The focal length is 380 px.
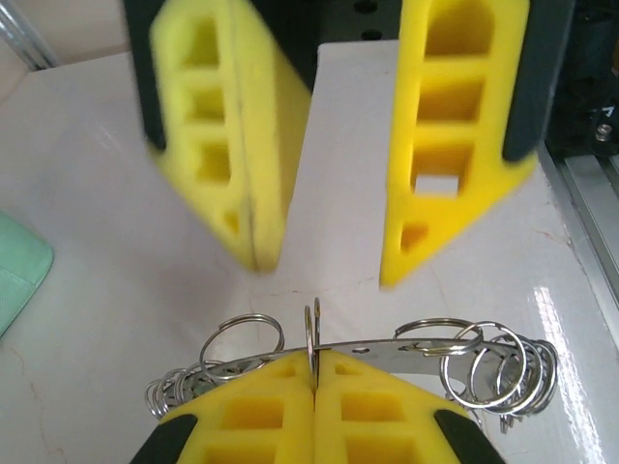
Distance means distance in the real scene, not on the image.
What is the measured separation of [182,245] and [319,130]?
0.569 ft

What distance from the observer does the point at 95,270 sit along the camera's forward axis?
1.120 ft

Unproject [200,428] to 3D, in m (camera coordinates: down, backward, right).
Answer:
(0.032, -0.061, -0.018)

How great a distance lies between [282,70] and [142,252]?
0.291 m

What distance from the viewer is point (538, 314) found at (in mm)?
234

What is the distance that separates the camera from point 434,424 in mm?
61

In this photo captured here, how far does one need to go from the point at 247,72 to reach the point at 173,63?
0.050 feet

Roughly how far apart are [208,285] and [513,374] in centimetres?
23.3

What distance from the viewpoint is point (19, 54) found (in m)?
0.673

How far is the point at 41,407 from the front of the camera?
0.897 feet

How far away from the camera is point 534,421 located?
0.664 feet

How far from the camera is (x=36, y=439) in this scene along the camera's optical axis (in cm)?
26.0

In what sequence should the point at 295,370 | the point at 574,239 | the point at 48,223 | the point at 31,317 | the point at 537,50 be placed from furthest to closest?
the point at 48,223 → the point at 31,317 → the point at 574,239 → the point at 295,370 → the point at 537,50

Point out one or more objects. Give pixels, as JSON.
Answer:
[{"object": "keyring", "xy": [437, 322]}]

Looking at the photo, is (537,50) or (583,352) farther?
(583,352)

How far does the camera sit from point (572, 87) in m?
0.314

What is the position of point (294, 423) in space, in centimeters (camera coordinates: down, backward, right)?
(3.1, -6.2, -0.3)

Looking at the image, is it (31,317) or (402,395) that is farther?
(31,317)
